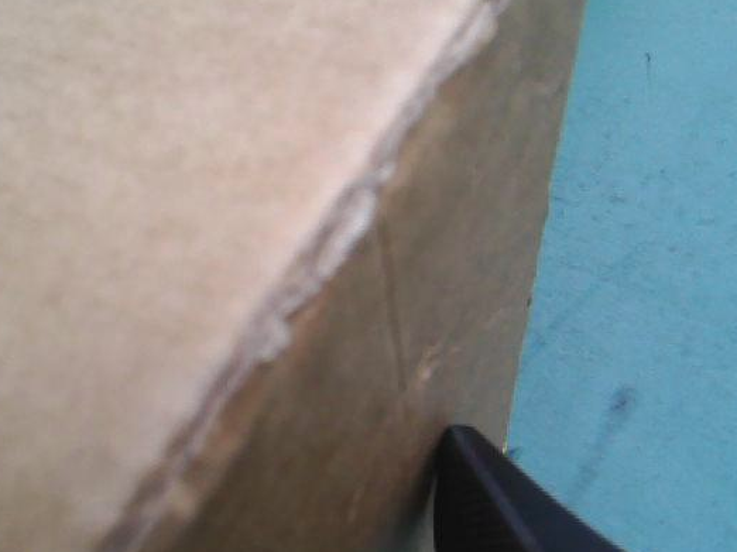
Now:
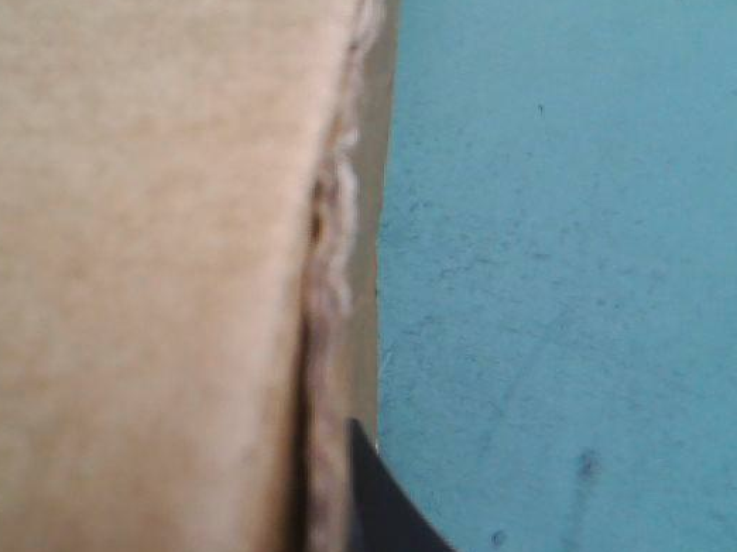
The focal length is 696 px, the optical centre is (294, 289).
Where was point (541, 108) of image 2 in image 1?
[649, 56]
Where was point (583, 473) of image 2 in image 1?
[616, 408]
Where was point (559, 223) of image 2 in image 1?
[644, 170]
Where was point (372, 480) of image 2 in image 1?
on the gripper
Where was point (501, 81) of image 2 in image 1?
[612, 27]
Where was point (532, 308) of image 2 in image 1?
[597, 248]
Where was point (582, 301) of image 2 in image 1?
[652, 246]
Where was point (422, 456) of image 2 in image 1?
hidden
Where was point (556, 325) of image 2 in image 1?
[619, 266]
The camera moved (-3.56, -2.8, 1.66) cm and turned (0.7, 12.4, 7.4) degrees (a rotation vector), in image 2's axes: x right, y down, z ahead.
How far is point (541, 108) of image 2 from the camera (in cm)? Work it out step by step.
Same point in image 1: (649, 56)
Lens distortion: small
Without the rotation = (649, 56) rotated by (-0.7, -12.4, -7.4) degrees = (446, 51)
Shift in x = 446 - 541 = -95 px
Pixels from centre = 446 - 294 = 152 px
Depth = (focal length * move right - pixels from centre * move ahead) / shift = (696 * (-3.56) - 152 * 1.66) / (-95) = (-2477.76 - 252.32) / (-95) = -2730.08 / (-95) = 28.7 cm
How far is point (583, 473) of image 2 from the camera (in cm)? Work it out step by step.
Same point in image 1: (616, 408)
Lens distortion: small
Without the rotation = (616, 408) rotated by (-0.7, -12.4, -7.4) degrees = (460, 378)
Shift in x = 460 - 583 = -123 px
Pixels from centre = 460 - 294 = 166 px
Depth = (focal length * move right - pixels from centre * move ahead) / shift = (696 * (-3.56) - 166 * 1.66) / (-123) = (-2477.76 - 275.56) / (-123) = -2753.32 / (-123) = 22.4 cm
